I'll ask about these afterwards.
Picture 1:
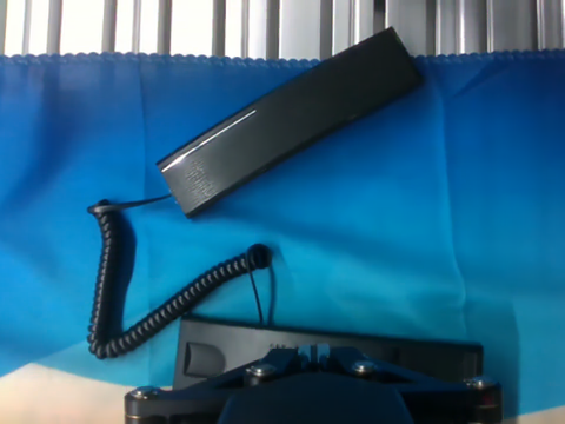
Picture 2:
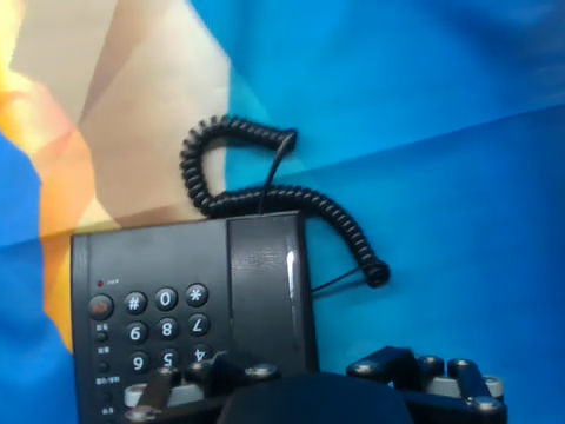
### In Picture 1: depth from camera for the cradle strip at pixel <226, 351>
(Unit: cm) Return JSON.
{"estimate_cm": 35.6}

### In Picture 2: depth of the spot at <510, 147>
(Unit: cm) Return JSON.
{"estimate_cm": 31.4}

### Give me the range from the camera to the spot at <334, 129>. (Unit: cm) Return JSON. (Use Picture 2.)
{"estimate_cm": 31.7}

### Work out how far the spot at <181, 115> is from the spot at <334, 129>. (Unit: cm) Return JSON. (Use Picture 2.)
{"estimate_cm": 9.1}

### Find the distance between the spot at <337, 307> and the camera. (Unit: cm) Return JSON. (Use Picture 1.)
{"estimate_cm": 37.4}

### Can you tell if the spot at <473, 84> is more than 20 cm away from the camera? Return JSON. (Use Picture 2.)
{"estimate": true}

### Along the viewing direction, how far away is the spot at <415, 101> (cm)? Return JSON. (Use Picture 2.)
{"estimate_cm": 31.4}

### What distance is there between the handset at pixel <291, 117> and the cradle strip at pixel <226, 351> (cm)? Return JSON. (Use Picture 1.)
{"estimate_cm": 16.1}

